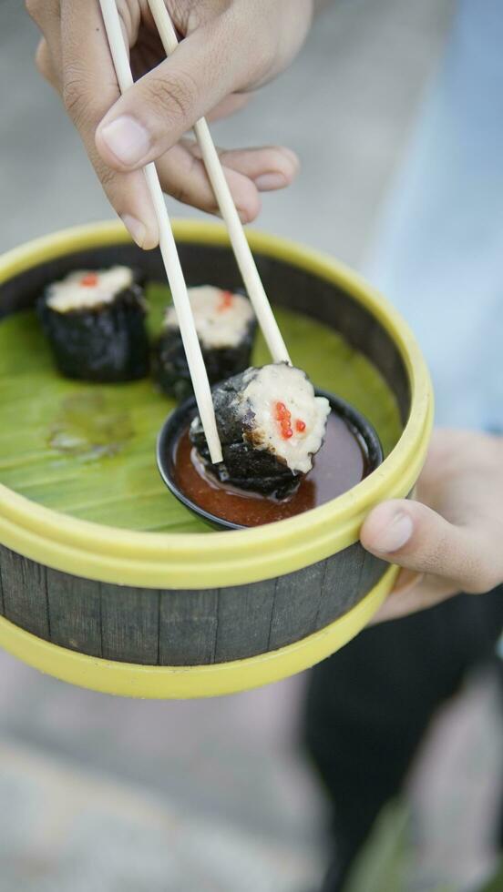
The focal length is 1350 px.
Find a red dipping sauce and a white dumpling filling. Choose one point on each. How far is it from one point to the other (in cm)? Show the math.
Red dipping sauce: at (267, 510), depth ≈ 40.3 cm
White dumpling filling: at (286, 414), depth ≈ 40.0 cm
Gap across the image ≈ 2.9 cm
Depth gap = 40.3 - 40.0 = 0.3 cm
Total distance = √(gap across the image² + depth gap²) = √(2.9² + 0.3²) = 2.9 cm
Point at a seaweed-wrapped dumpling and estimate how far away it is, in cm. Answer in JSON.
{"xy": [264, 430], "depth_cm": 39.4}
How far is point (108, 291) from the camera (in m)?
0.47
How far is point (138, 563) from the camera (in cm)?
35.5
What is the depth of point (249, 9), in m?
0.41
